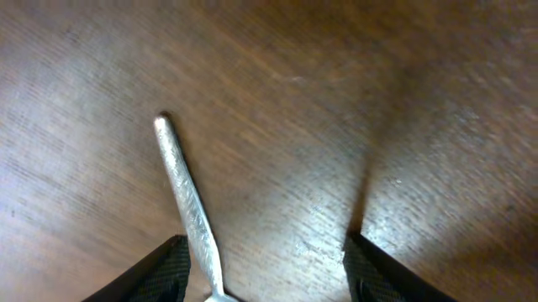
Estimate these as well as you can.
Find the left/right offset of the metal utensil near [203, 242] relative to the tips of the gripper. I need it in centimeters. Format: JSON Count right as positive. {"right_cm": -2.5}
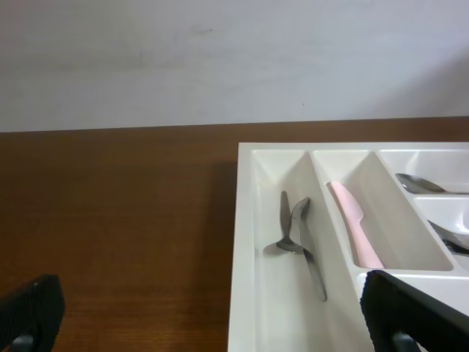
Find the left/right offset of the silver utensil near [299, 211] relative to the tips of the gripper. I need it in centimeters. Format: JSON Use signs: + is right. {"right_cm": 10.0}
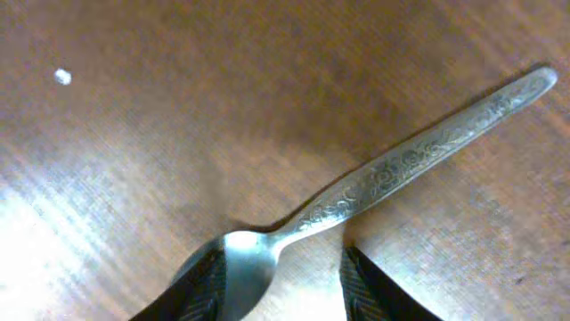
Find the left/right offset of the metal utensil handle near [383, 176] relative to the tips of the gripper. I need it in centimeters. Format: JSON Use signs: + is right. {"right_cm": 2.5}
